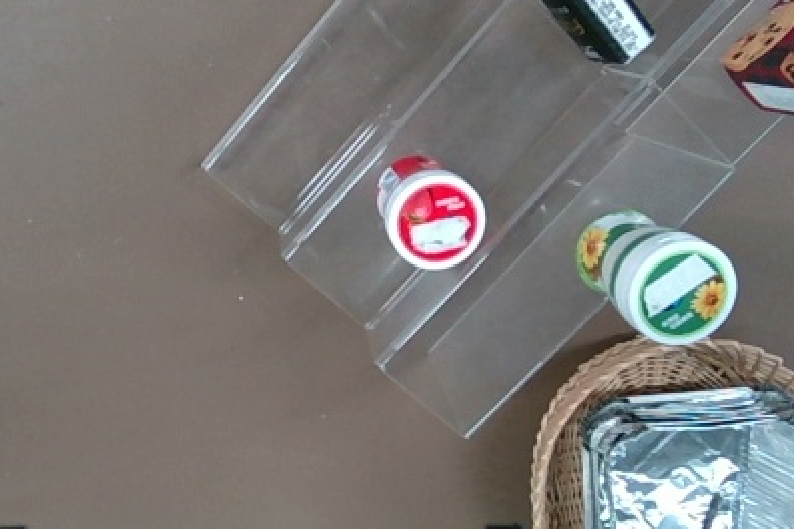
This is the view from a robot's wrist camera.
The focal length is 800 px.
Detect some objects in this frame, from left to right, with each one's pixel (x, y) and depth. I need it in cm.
red white cup: [434, 219], 39.1 cm
clear plastic bin: [482, 343], 56.7 cm
green white canister: [674, 287], 38.2 cm

